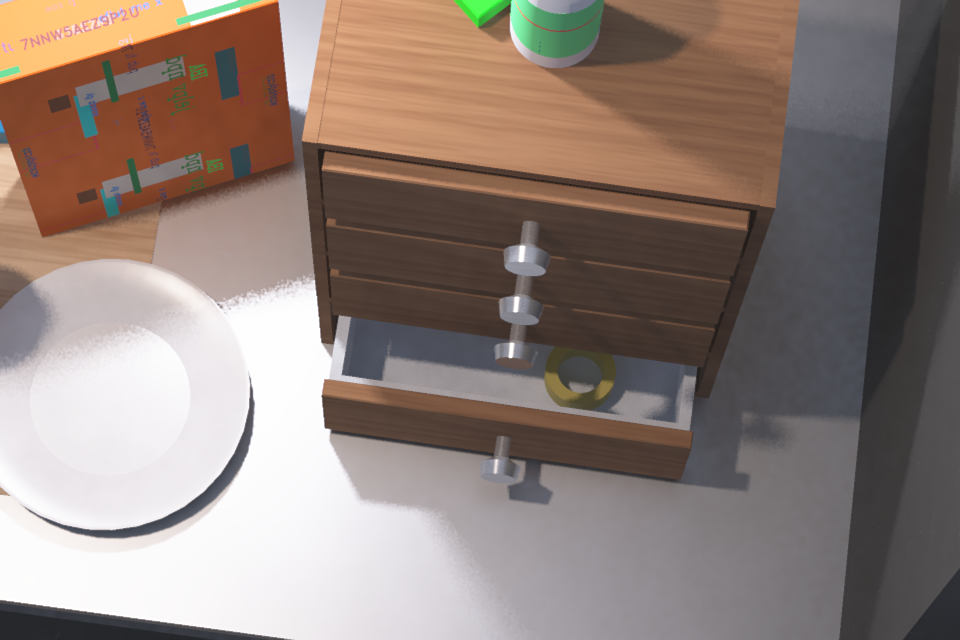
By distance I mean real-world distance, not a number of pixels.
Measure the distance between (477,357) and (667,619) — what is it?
0.728ft

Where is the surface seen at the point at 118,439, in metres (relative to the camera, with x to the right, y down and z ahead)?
(-0.247, 0.082, 1.967)

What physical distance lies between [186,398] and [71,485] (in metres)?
0.10

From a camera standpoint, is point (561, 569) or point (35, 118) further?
point (561, 569)

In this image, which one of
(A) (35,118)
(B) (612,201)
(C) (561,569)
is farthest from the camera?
(C) (561,569)

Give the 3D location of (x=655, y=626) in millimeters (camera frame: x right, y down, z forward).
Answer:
(118, 206, 1941)

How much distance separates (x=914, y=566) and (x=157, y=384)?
590 mm

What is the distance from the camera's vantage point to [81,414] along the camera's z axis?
1972mm

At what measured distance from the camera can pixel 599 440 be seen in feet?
6.23

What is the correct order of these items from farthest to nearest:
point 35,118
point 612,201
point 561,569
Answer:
1. point 561,569
2. point 35,118
3. point 612,201

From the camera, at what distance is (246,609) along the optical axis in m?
1.94

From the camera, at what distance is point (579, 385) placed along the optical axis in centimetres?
198.0

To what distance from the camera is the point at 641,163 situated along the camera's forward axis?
1639 mm

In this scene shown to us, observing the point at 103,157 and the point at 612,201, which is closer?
the point at 612,201

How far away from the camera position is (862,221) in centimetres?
203.5

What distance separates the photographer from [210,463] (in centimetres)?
195.1

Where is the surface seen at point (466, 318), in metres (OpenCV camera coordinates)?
(-0.009, -0.001, 1.863)

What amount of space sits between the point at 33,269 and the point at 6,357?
0.232 feet

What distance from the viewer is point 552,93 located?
165.1 cm

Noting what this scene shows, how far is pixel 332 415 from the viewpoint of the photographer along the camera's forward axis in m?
1.93

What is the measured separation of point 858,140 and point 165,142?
49.6 cm

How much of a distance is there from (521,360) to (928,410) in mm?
293
